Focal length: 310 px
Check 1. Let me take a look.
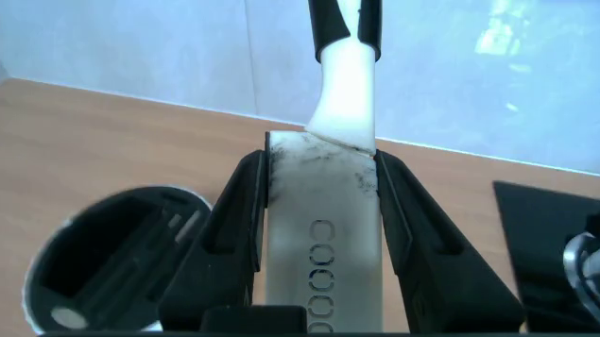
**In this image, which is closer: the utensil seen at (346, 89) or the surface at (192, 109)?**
The utensil seen at (346, 89).

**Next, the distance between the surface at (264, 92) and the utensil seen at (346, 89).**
61.9cm.

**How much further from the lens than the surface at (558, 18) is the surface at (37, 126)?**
33.8cm.

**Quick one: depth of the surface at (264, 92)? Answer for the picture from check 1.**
72.2cm.

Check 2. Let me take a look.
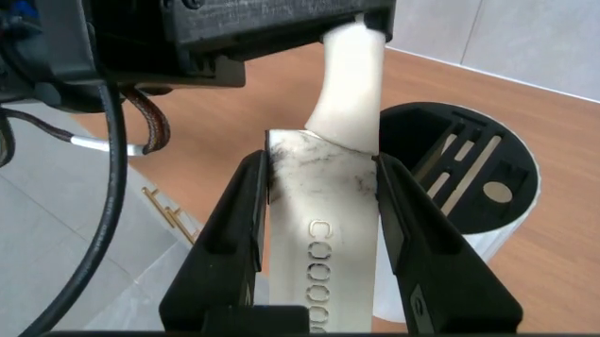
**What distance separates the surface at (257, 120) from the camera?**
67.8cm.

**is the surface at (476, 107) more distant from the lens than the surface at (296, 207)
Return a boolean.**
True

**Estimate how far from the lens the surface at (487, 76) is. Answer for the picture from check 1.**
55.3cm.

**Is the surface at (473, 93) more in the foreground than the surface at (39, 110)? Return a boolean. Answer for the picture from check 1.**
True

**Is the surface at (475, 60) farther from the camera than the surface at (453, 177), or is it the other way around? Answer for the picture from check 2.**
The surface at (475, 60).

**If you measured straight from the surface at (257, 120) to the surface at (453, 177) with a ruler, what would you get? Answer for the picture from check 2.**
48.8cm.

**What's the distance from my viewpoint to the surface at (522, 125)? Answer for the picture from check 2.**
58.2cm.

